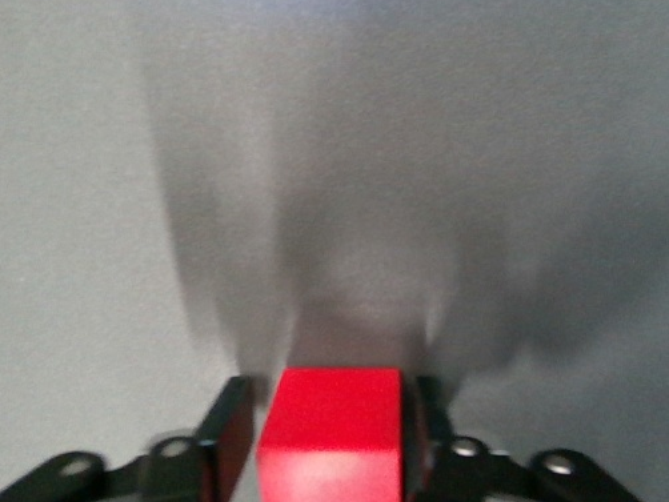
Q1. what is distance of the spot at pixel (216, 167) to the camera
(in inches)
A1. 5.5 inches.

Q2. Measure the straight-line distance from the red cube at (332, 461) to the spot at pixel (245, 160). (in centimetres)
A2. About 7.9 centimetres apart.

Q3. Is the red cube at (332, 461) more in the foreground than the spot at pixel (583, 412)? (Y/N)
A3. Y.

